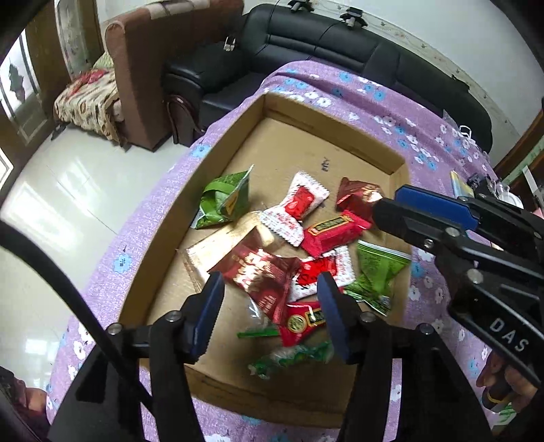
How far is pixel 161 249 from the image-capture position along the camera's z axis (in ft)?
0.479

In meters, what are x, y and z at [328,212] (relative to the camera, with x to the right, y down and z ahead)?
(0.058, -0.012, 0.203)

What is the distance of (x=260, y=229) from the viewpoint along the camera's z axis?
174 mm

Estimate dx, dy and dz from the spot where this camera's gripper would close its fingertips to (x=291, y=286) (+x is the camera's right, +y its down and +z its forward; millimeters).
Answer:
(16, 12, 24)

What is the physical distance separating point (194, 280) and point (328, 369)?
0.455 ft

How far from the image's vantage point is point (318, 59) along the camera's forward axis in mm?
890

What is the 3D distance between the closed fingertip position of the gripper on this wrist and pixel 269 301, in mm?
17

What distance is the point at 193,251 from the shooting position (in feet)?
0.538

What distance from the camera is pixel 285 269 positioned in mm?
142

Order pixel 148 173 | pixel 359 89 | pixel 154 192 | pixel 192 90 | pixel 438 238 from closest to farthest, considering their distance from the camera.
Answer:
pixel 438 238 < pixel 154 192 < pixel 359 89 < pixel 192 90 < pixel 148 173

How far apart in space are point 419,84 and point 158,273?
1405mm

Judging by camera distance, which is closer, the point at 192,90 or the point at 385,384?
the point at 385,384

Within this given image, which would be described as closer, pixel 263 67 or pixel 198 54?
pixel 198 54

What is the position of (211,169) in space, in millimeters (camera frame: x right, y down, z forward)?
(-55, -50, 184)

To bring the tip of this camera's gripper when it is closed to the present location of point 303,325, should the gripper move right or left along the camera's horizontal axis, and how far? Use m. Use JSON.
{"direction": "right", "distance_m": 0.025}

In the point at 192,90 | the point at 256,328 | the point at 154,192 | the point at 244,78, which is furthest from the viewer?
the point at 244,78

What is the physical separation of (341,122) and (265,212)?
0.495 ft

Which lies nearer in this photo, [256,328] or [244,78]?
[256,328]

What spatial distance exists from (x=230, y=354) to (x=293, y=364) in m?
0.052

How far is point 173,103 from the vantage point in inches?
36.47

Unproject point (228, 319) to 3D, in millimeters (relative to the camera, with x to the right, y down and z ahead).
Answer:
(-33, 76, 152)

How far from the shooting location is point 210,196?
0.162 metres

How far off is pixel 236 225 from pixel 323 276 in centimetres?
9.3

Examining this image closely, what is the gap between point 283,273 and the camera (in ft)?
0.462

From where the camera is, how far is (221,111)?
2.831ft

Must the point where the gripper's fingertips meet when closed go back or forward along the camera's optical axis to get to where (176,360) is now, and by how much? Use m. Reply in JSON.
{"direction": "back", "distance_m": 0.079}

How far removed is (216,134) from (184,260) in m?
0.160
